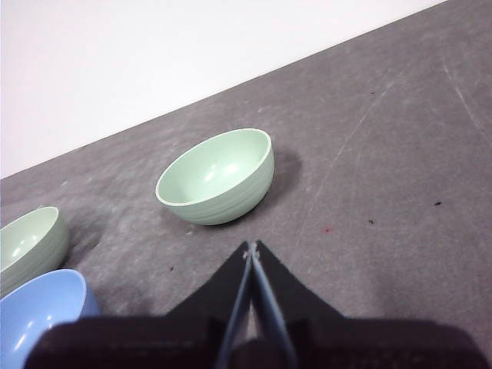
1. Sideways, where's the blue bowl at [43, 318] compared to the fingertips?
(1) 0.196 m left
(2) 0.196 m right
(1)
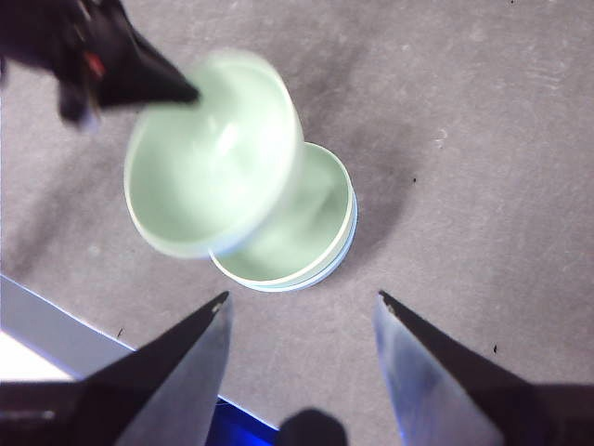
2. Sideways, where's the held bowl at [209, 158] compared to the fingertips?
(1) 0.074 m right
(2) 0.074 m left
(2)
